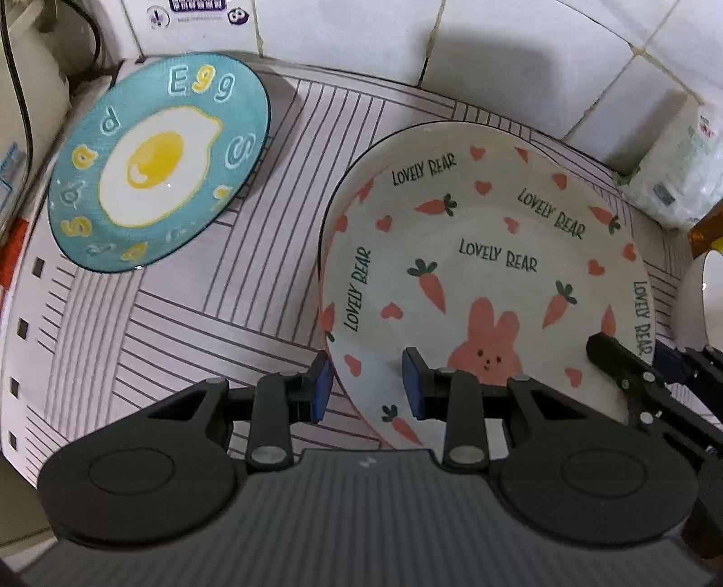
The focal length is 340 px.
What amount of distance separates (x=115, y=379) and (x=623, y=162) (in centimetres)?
48.8

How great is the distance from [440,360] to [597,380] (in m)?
0.100

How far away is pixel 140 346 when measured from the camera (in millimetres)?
190

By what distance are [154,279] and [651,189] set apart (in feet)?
1.382

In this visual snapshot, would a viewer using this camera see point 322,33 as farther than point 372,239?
Yes

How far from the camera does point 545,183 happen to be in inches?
7.09

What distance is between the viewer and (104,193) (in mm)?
206

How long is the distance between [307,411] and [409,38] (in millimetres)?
268

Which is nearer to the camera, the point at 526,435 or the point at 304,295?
the point at 526,435

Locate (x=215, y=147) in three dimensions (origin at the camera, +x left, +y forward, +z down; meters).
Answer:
(0.114, 0.222, -0.101)

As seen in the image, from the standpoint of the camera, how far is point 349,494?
5.0cm

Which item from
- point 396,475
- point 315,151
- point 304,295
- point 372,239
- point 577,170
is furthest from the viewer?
point 577,170

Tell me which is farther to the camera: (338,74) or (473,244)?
(338,74)

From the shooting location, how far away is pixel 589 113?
9.01 inches

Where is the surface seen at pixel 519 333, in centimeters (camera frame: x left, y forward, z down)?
(-8.8, 18.2, 2.9)

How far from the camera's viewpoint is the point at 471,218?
189 millimetres

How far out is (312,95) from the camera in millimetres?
247

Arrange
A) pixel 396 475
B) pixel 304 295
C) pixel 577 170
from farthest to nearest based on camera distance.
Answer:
pixel 577 170 > pixel 304 295 > pixel 396 475

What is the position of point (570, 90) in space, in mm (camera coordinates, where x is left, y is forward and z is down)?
(-172, 216, -163)

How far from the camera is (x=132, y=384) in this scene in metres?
0.183

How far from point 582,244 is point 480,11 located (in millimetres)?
180

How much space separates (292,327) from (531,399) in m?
0.155

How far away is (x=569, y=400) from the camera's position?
7.5 centimetres
